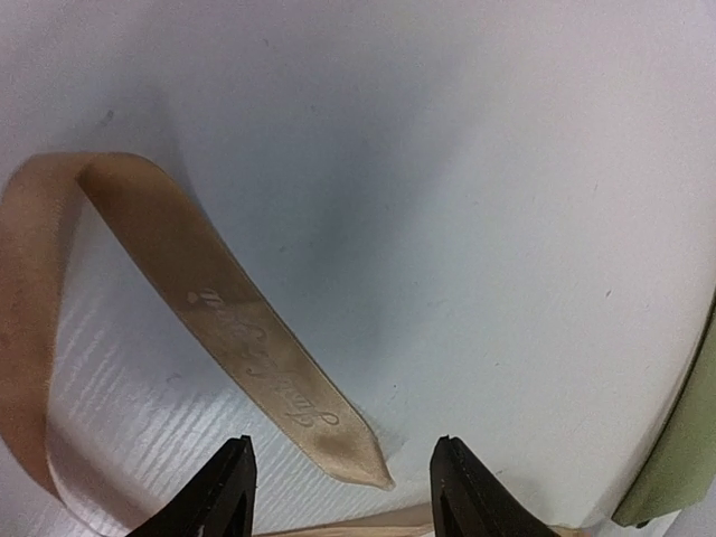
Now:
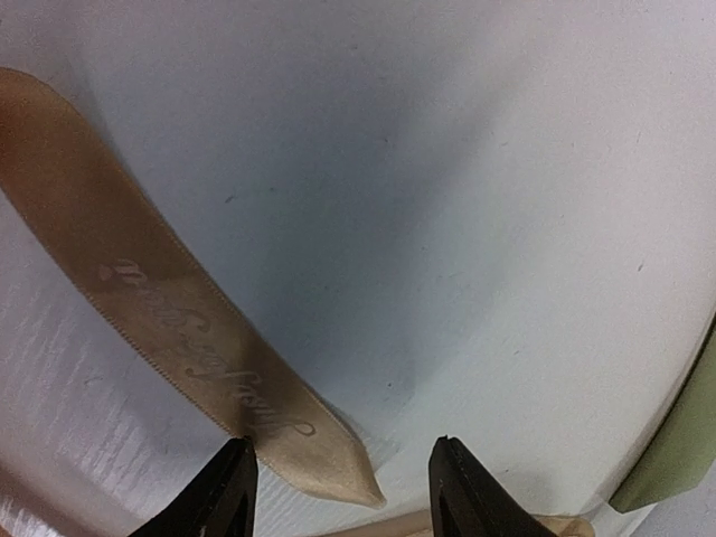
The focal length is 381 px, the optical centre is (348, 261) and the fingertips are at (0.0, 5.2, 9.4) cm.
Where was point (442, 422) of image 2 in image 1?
[441, 421]
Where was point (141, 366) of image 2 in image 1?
[213, 367]
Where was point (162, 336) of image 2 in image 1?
[231, 344]
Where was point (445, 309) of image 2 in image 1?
[436, 327]
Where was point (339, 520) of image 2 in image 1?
[357, 506]
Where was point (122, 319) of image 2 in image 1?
[203, 331]
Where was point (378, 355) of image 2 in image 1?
[385, 361]
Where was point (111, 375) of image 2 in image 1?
[189, 373]
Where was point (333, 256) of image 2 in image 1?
[352, 288]
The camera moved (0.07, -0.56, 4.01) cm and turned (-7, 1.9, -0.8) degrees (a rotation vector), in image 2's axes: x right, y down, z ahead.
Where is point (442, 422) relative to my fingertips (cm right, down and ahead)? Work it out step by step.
Match in image 1: (441, 421)
Lens distortion: large, but it mostly cancels out here
Without the rotation = (441, 421) rotated by (7, -1.9, 0.8) degrees = (422, 369)
Disparity in y = 369 - 422 = -53 px
Pixels from centre = 369 - 261 = 108 px
Depth = (focal length * move down - pixels from centre * move ahead) / disparity = (381 * (-0.56) - 108 * 4.01) / (-53) = (-213.36 - 433.08) / (-53) = -646.44 / (-53) = 12.2 cm
Right of the camera ≈ 3.3 cm
Down from the camera ≈ 5.6 cm
From the fingertips = (right, down, depth) - fingertips = (3.3, 5.6, 12.2) - (0.0, 5.2, 9.4) = (3.3, 0.4, 2.8) cm
Between the fingers? no
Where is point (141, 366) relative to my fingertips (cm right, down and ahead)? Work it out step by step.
Match in image 1: (213, 367)
Lens distortion: too large to triangulate
Depth by eye ≈ 8.1 cm
Right of the camera ≈ -5.1 cm
Down from the camera ≈ 2.6 cm
From the fingertips = (right, down, depth) - fingertips = (-5.1, 2.6, 8.1) - (0.0, 5.2, 9.4) = (-5.1, -2.6, -1.3) cm
Between the fingers? no
